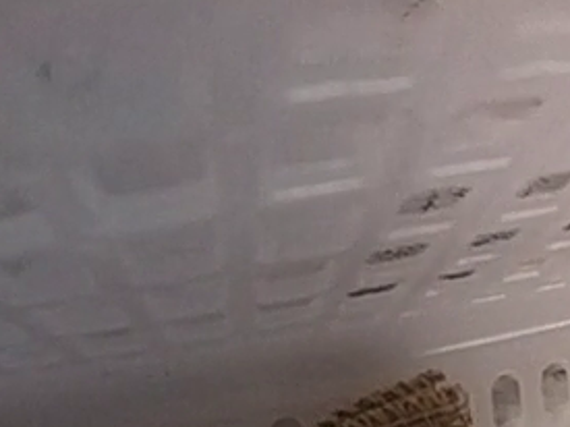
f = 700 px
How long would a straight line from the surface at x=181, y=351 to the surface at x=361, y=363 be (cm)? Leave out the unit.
3.0

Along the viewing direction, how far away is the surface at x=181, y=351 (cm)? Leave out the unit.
10.1

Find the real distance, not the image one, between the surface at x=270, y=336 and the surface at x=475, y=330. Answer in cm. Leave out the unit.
3.6

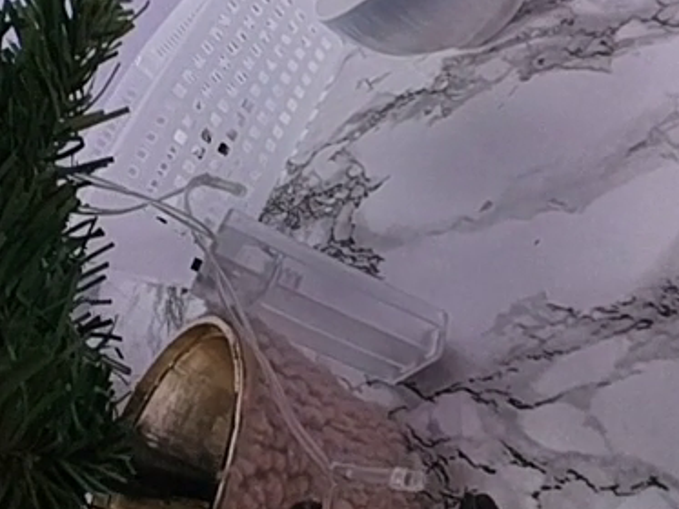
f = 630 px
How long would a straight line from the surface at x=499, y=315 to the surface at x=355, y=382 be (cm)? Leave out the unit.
6.3

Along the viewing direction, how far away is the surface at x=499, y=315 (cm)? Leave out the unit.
19.1

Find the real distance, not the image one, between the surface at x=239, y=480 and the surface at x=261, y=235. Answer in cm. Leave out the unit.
6.9

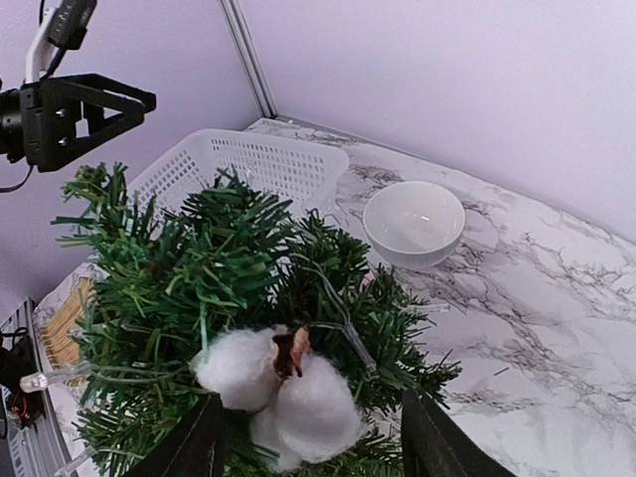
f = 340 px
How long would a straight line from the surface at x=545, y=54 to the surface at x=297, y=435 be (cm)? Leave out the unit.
43.8

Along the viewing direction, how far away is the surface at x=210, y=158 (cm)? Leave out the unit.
61.7

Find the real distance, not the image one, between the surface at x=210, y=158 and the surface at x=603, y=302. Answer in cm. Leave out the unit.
66.2

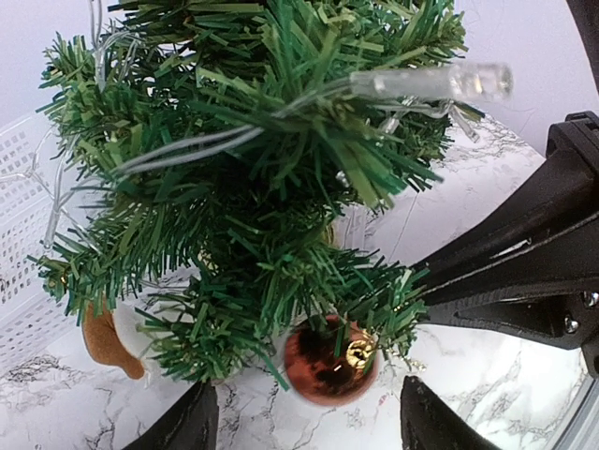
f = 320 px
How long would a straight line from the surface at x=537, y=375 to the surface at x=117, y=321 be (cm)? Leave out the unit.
34.7

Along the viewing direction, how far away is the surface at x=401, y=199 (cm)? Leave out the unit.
34.8

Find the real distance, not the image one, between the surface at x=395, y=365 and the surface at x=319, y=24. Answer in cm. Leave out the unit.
24.0

